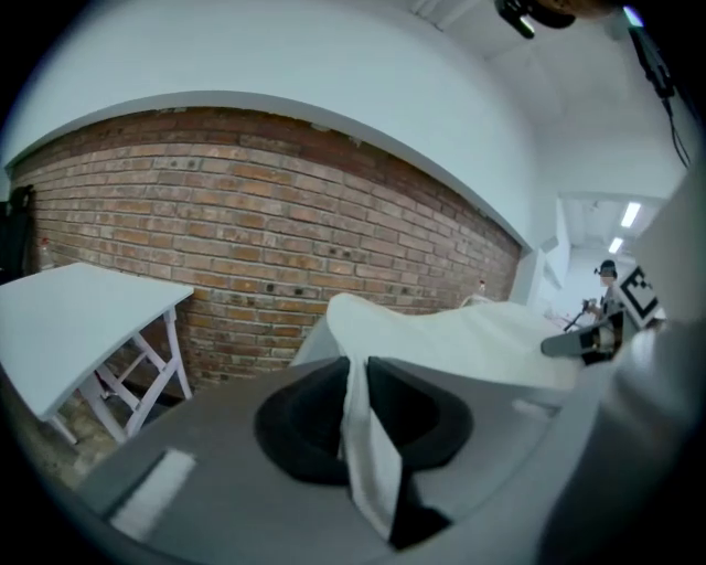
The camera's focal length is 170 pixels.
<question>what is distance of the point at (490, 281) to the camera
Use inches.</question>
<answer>The depth is 45.1 in.</answer>
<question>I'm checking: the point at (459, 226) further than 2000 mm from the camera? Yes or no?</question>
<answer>No.</answer>
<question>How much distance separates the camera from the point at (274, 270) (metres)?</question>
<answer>Roughly 0.587 m.</answer>
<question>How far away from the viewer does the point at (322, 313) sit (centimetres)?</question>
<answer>I'd say 69.5 cm.</answer>
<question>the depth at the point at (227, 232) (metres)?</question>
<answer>About 0.496 m.</answer>
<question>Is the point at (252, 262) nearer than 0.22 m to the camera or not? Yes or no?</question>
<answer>No.</answer>
